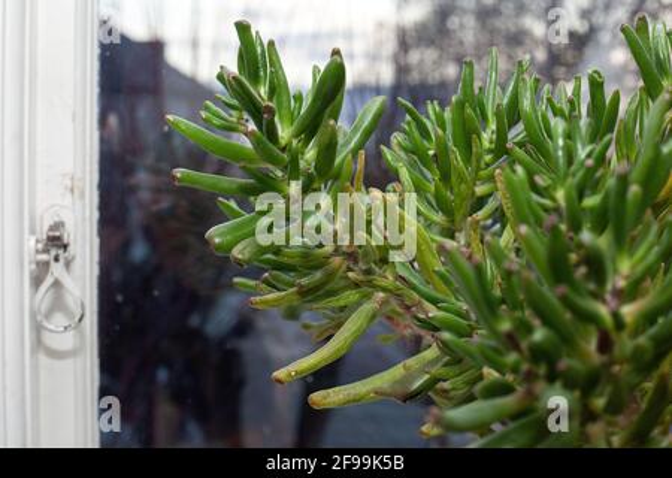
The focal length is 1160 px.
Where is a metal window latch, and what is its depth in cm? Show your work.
Position in the image: (56, 277)
Opposite edges: (51, 223), (61, 332)
Size in the image = sqrt((61 - 51)^2 + (332 - 223)^2) = 109 px
Real size ≈ 6.0 cm
Distance = focal length * real size / size in the image = 1160 * 6.0 / 109 = 63.9 cm
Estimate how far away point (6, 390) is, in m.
0.62
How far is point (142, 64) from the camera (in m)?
0.65
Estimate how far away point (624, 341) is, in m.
0.33
